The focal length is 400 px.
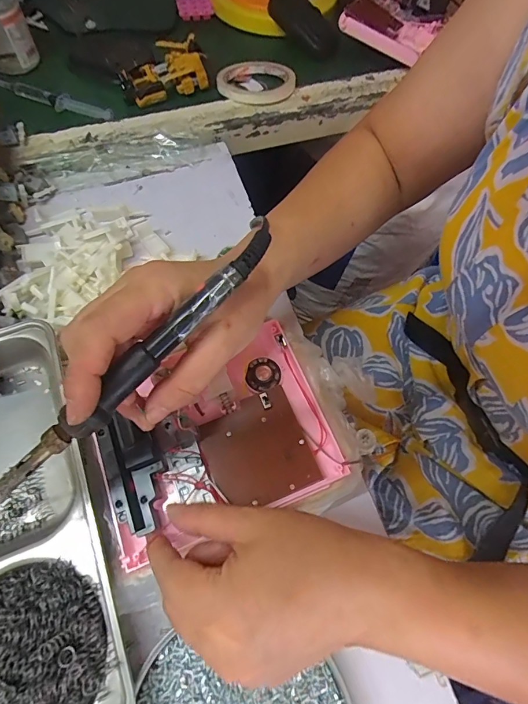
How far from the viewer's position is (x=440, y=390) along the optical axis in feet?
1.307

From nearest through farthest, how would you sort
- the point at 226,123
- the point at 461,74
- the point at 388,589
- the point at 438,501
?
the point at 388,589, the point at 461,74, the point at 438,501, the point at 226,123

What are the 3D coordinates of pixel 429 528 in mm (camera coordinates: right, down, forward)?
(150, 160, 381)

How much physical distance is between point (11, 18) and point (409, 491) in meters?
0.714

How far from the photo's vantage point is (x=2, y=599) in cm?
24.2

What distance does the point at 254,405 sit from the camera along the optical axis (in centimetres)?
30.6

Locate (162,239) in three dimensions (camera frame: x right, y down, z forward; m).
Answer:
(-0.107, -0.118, 0.407)

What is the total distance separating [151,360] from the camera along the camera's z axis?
0.198 m

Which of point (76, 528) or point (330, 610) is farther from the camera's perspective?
point (76, 528)

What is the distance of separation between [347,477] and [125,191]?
1.211ft

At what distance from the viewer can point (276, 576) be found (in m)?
0.199

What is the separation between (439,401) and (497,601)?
20.2 centimetres

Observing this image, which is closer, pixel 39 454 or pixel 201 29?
pixel 39 454

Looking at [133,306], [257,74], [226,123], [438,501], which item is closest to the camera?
[133,306]

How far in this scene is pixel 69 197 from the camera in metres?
0.423

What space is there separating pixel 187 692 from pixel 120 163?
0.480 meters

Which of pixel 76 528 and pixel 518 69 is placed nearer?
pixel 518 69

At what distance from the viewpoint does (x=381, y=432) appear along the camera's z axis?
403 millimetres

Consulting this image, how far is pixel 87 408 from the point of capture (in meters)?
0.178

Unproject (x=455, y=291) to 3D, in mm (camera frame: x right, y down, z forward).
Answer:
(132, -43, 281)

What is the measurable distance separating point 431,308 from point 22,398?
1.358 ft

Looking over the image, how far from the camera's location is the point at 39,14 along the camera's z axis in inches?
21.30

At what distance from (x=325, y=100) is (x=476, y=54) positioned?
277 mm
